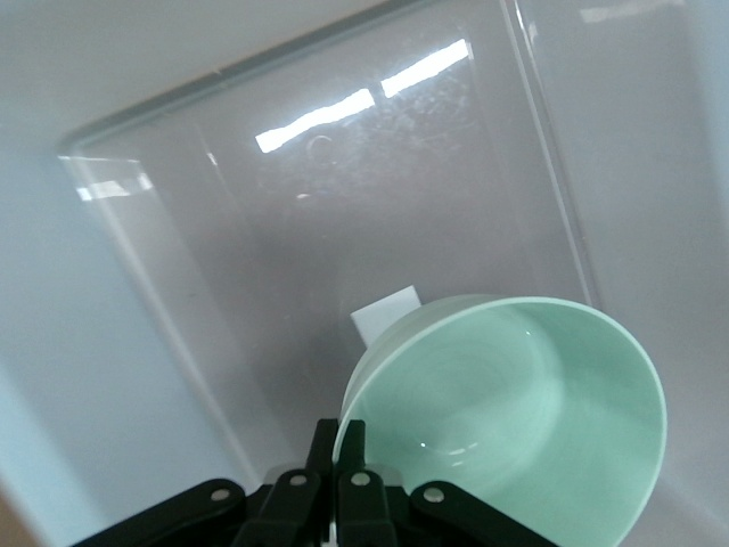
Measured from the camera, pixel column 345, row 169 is 21.3 centimetres away.
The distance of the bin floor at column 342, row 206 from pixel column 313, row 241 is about 2.2 centimetres.
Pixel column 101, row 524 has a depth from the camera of 22.1 centimetres.
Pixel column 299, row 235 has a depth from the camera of 22.0 centimetres.
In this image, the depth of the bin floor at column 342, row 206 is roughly 21.8 centimetres.
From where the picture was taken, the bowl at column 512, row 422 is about 19.4 centimetres away.
